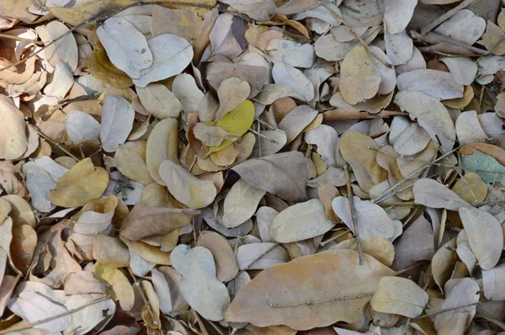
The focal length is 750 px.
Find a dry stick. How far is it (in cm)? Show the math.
Pixel: (353, 213)
Opposite edges: (345, 164), (362, 264)
Span in the image = sqrt((362 - 345)^2 + (264 - 164)^2) = 101 px
Physical span ≈ 6.7 cm
Depth = focal length * physical span / span in the image = 750 * 6.7 / 101 = 49.8 cm
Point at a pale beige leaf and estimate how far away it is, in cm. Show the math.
Pixel: (308, 295)
Opposite edges: (227, 310), (392, 271)
Span in the image = sqrt((392 - 227)^2 + (310 - 271)^2) = 170 px
Physical span ≈ 10.3 cm
Depth = focal length * physical span / span in the image = 750 * 10.3 / 170 = 45.4 cm
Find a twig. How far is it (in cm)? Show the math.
Pixel: (321, 301)
Opposite edges: (270, 306), (373, 295)
Span in the image = sqrt((373 - 270)^2 + (306 - 295)^2) = 104 px
Physical span ≈ 6.3 cm
Depth = focal length * physical span / span in the image = 750 * 6.3 / 104 = 45.4 cm
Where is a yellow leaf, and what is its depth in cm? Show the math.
Pixel: (80, 185)
Opposite edges: (51, 202), (106, 171)
Span in the image = sqrt((106 - 51)^2 + (202 - 171)^2) = 63 px
Physical span ≈ 4.1 cm
Depth = focal length * physical span / span in the image = 750 * 4.1 / 63 = 48.8 cm
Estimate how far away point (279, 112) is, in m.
0.514
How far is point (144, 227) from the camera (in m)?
0.470
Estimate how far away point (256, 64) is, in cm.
52.1
